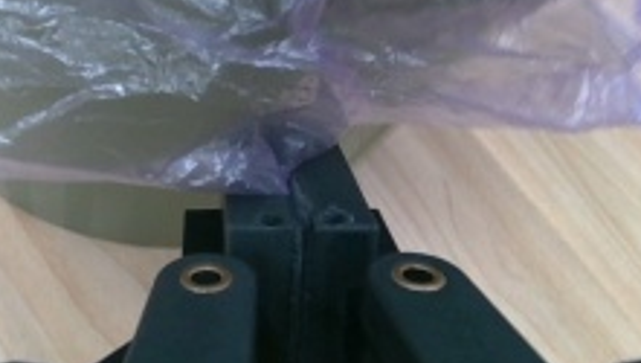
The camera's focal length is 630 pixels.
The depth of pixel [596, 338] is 8.7 in.
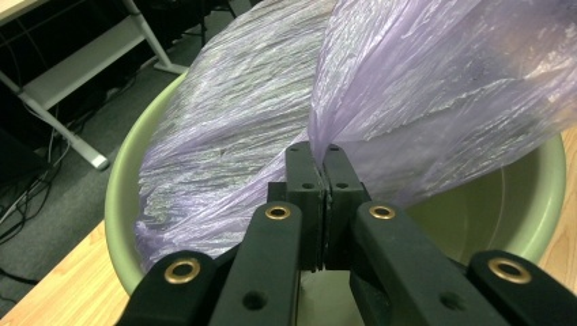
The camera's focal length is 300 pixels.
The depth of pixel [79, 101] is 71.1 in.
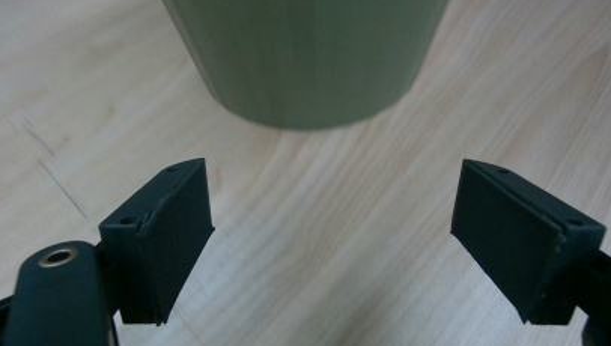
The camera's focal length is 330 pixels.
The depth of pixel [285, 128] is 8.0 in.
